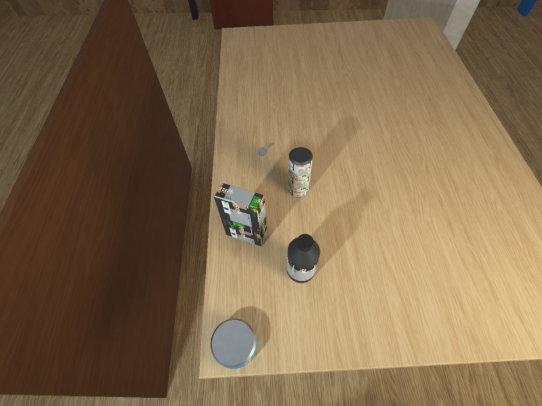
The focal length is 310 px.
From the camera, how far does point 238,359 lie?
0.558 m

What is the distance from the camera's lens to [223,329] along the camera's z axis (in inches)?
23.10

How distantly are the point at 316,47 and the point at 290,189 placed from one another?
65.5cm

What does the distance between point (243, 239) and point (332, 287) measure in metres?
0.224

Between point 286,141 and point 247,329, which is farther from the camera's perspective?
point 286,141

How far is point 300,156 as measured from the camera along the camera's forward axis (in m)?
0.681

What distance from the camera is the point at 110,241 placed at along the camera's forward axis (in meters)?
0.909

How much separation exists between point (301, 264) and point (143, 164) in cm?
85.6

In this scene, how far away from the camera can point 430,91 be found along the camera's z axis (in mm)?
986

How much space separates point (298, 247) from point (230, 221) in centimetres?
17.0

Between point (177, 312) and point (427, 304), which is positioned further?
point (177, 312)

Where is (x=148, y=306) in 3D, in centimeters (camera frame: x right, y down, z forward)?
(-45.7, 38.4, 115.4)

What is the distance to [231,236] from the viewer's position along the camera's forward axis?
28.68 inches

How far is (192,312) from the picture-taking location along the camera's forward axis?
1.472 metres

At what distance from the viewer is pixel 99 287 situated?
843 mm

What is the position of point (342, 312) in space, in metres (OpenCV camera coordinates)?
(0.145, 0.222, 0.631)
